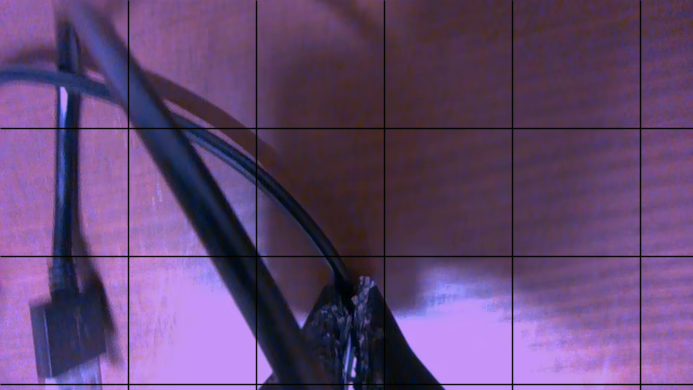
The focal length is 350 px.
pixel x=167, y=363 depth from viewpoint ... 0.109 m.
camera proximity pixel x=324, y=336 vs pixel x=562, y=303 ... Pixel x=324, y=336.
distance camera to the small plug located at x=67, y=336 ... 0.099 m.
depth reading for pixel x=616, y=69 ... 0.079 m.
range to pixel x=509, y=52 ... 0.080 m.
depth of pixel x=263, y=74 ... 0.087 m.
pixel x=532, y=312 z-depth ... 0.093 m.
